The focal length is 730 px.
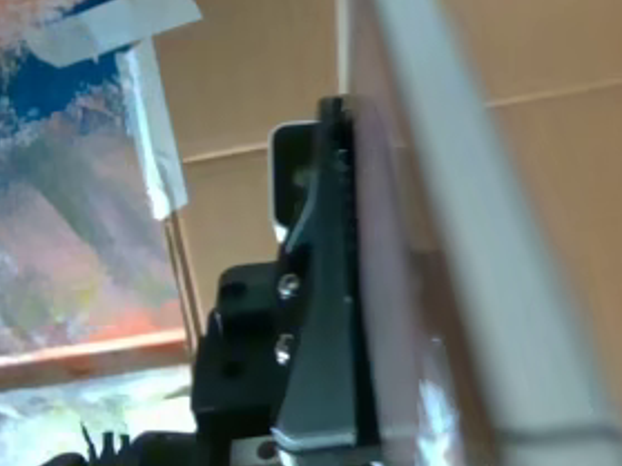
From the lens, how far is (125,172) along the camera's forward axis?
0.826 m

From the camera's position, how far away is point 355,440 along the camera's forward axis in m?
0.166

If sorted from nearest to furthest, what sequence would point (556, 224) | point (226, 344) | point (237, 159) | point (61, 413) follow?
1. point (226, 344)
2. point (556, 224)
3. point (237, 159)
4. point (61, 413)

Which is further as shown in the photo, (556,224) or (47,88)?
(47,88)

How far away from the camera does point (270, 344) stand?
20.4 centimetres

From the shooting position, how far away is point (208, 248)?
0.816 meters

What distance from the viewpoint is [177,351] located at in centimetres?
83.8

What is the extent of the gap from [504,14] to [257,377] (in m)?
0.635

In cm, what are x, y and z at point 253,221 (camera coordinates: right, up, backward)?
(-5.8, 1.2, -80.2)

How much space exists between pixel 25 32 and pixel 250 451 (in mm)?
749

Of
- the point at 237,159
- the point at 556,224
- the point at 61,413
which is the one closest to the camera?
the point at 556,224

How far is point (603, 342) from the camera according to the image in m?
0.747

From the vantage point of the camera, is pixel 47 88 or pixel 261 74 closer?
pixel 261 74

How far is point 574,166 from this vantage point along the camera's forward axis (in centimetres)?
73.6

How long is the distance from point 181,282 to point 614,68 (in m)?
0.519

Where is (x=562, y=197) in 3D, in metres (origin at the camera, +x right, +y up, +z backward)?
(0.269, 0.038, -0.741)

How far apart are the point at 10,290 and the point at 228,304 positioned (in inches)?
28.52

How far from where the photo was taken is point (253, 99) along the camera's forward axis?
788 mm

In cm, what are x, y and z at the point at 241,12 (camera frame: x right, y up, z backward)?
(-6.9, 23.2, -78.1)

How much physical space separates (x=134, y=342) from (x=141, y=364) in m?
0.026

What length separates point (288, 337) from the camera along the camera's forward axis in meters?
0.191

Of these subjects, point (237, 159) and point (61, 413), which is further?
point (61, 413)
